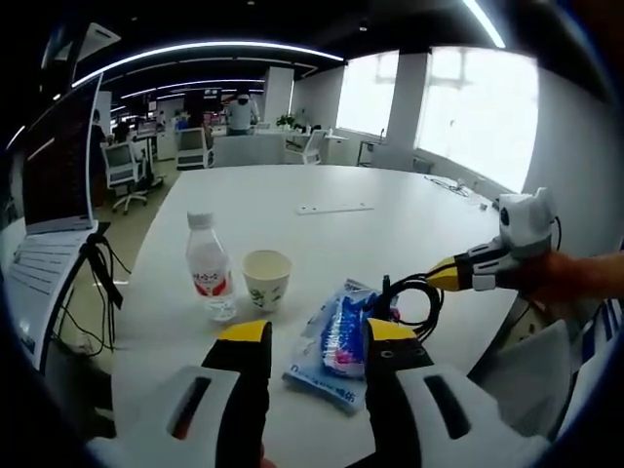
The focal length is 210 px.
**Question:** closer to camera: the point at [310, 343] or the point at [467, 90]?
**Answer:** the point at [310, 343]

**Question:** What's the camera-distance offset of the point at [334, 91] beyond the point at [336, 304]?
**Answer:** roughly 151.4 inches

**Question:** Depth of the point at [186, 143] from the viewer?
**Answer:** roughly 80.3 inches

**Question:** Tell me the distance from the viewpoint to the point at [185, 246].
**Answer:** roughly 15.7 inches

